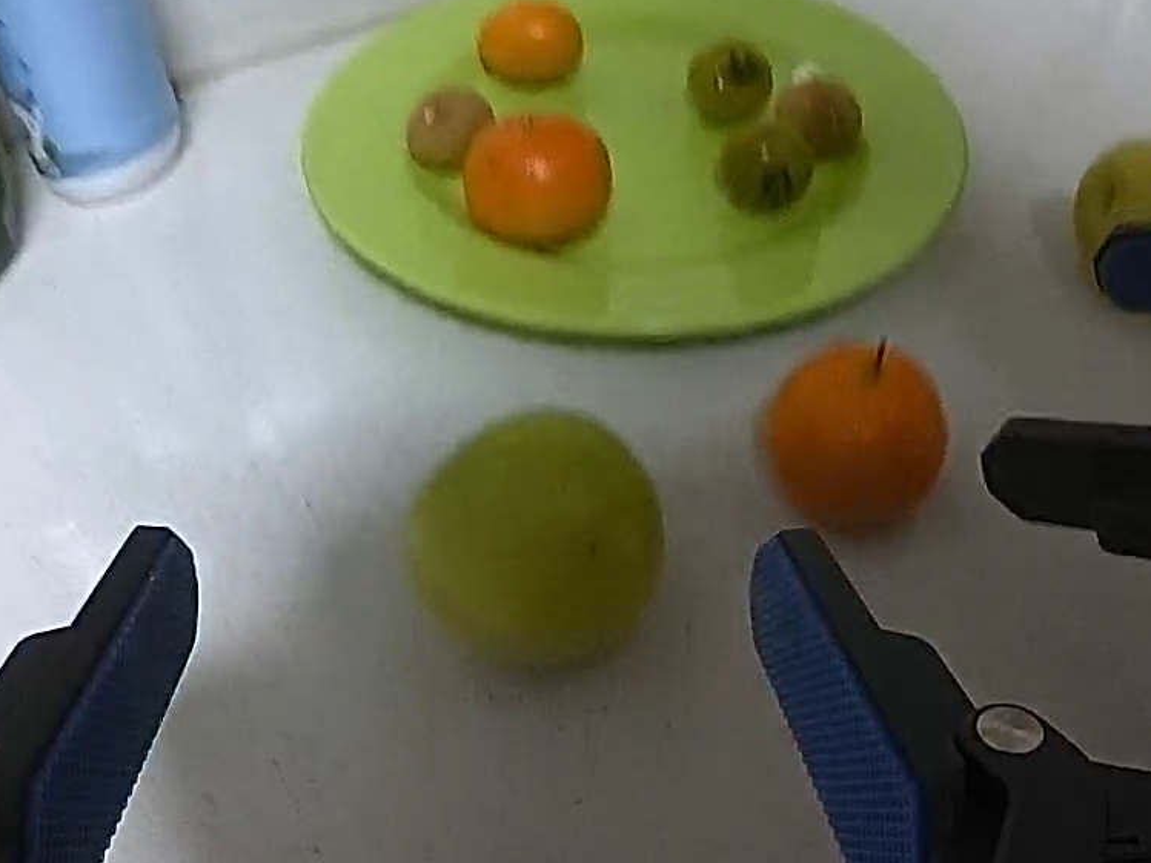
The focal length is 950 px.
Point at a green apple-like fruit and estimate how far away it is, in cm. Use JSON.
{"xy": [540, 525], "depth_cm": 15.9}
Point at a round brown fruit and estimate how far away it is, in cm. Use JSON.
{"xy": [727, 74], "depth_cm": 29.9}
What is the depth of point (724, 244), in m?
0.267
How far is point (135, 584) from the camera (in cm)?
10.0
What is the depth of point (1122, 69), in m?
0.337
